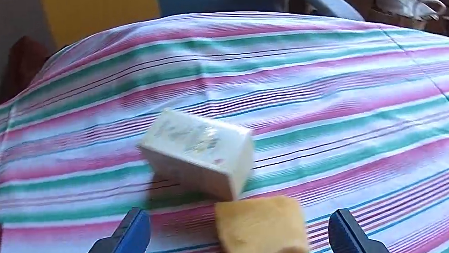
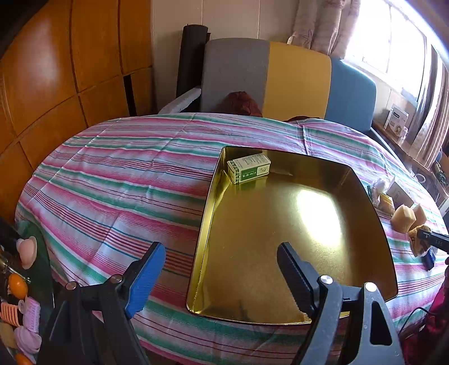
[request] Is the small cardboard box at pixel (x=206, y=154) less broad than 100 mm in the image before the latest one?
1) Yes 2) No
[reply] 1
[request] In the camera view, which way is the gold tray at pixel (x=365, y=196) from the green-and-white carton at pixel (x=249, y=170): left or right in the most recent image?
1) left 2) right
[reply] 2
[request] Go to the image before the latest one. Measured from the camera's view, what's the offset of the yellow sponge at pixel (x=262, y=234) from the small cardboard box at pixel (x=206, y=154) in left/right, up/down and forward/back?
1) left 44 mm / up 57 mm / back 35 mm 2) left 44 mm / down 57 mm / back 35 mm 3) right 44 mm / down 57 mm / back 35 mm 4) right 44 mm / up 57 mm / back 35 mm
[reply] 3
